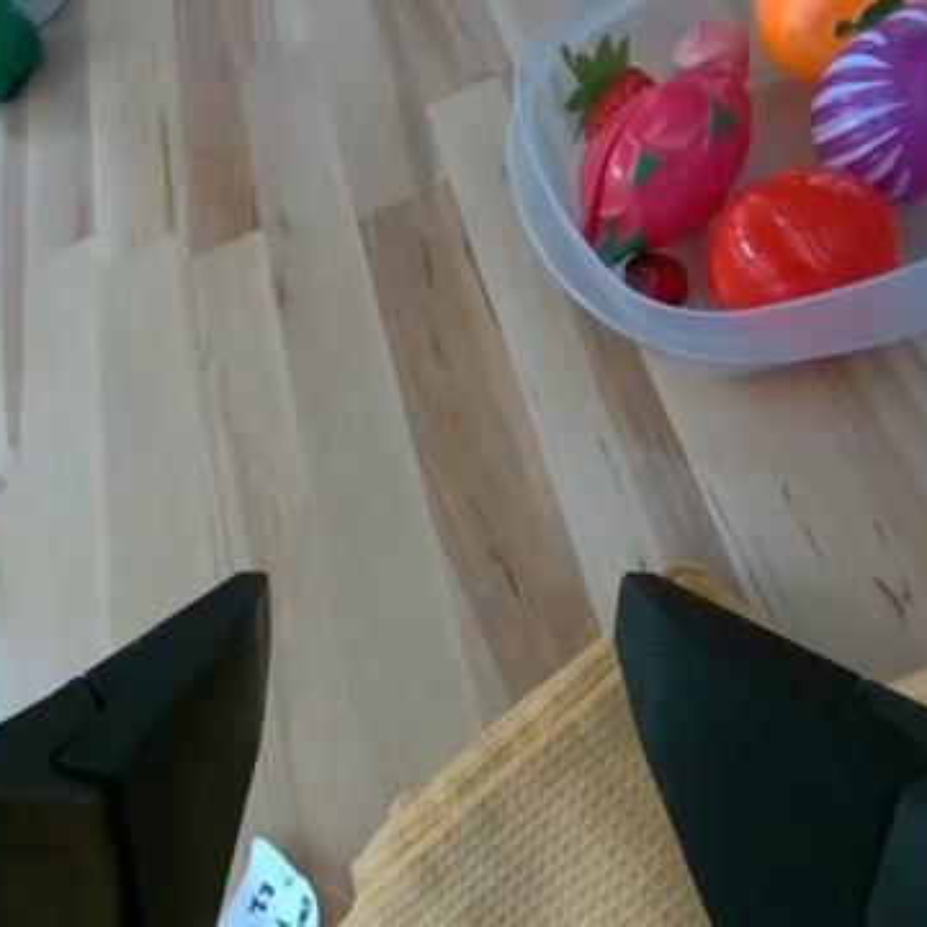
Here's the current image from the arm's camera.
L/R offset from the fingertips to the produce at <663, 163> (inches; count right as positive): 3
jaws-to-red tomato at <804, 235> translation (inches; use signs: + is right and down and forward): (5, -1, 6)
estimated depth of the produce at <663, 163> (inches): 11
the yellow cloth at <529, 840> left-right relation to gripper: right
Image up/down needed from the gripper axis for the produce at <663, 163>: up
the yellow cloth offset from the jaw tips along pointing direction (inches): 3
